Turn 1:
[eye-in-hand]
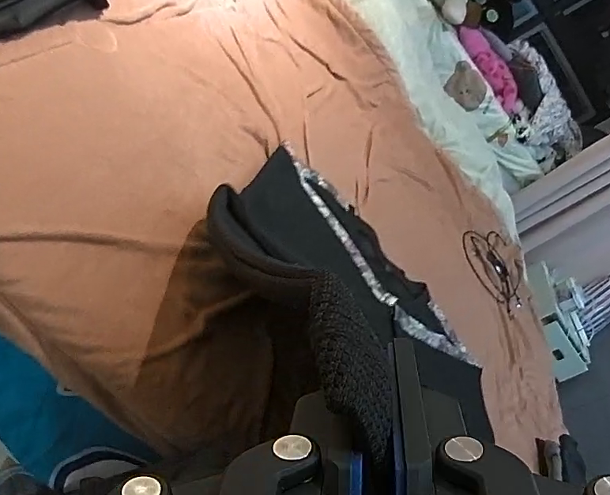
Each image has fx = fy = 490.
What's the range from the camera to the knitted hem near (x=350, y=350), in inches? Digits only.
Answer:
4.2
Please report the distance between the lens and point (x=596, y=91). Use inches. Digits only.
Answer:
90.7
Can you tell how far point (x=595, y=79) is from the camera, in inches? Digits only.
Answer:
88.7
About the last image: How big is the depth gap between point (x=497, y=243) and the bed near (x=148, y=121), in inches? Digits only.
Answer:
32.4
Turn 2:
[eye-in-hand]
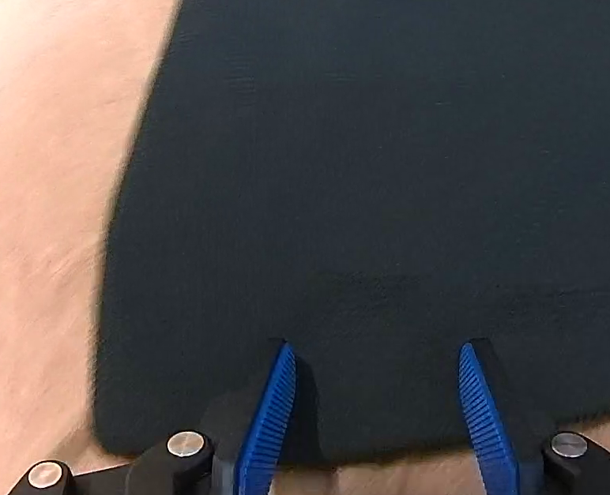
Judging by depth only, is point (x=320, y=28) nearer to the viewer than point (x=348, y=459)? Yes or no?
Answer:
No
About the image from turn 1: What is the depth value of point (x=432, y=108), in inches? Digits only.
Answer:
52.2
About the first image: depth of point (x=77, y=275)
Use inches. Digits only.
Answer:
12.7
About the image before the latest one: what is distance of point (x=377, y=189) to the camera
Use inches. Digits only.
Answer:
34.1
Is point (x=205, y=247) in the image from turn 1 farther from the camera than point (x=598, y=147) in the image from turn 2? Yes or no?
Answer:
Yes
